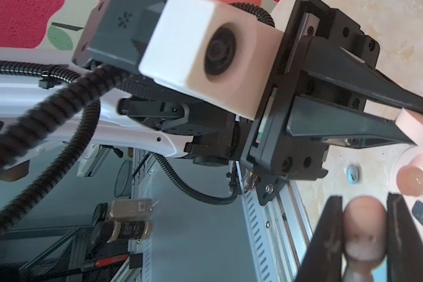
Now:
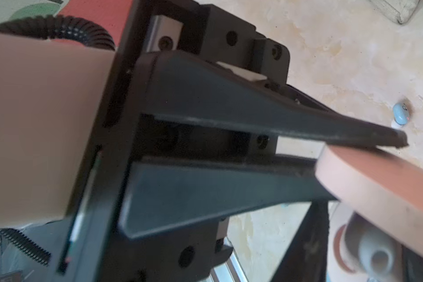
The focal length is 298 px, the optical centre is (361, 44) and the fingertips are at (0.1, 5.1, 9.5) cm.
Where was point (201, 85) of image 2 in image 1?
[334, 59]
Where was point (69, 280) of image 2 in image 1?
[259, 151]
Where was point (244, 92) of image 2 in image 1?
[358, 68]
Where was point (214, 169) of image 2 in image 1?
[338, 108]
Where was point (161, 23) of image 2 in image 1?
[309, 17]
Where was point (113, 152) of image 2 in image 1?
[284, 89]
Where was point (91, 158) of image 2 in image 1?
[269, 91]
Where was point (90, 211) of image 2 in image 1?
[271, 117]
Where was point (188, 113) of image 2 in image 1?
[326, 74]
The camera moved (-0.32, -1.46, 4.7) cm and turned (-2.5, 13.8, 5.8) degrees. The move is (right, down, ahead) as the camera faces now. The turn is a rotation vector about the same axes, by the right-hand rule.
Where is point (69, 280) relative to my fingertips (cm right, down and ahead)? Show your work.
Same point in image 1: (259, 151)
Lens distortion: small
With the camera's turn undone = (259, 151) rotated by (2.5, -13.8, -5.8) degrees = (185, 163)
Disparity in y = 163 - 280 = -117 px
Pixels from centre = 163 - 44 = 119 px
Depth = (focal length · move down - pixels from centre · move ahead) / disparity = (298 · (-1.46) - 119 · 4.7) / (-117) = (-435.08 - 559.3) / (-117) = -994.38 / (-117) = 8.5 cm
Right of the camera ≈ -8.3 cm
Down from the camera ≈ 6.3 cm
From the fingertips = (right, down, depth) - fingertips = (-8.3, 6.3, 8.5) - (0.1, 5.1, 9.5) = (-8.4, 1.2, -1.0) cm
Would closing now pinch that exact spot? no
